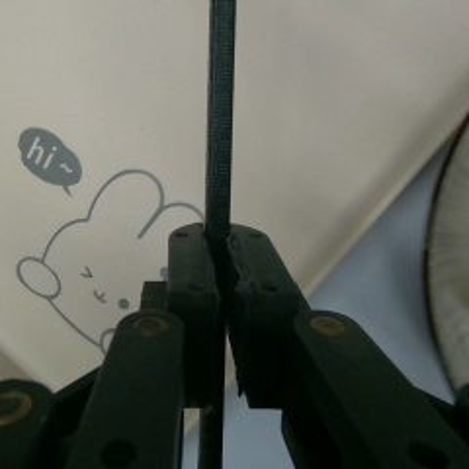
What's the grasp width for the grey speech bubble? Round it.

2 cm wide.

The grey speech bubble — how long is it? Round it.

I'd say 3 cm.

